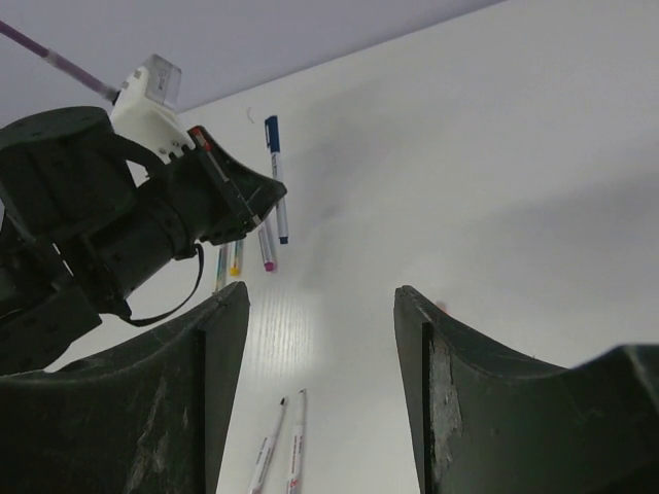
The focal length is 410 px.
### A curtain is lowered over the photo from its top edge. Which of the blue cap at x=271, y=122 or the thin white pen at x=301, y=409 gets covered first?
the blue cap

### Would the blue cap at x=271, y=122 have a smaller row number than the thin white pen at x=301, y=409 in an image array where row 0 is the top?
yes

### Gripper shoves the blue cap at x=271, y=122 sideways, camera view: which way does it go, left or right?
left

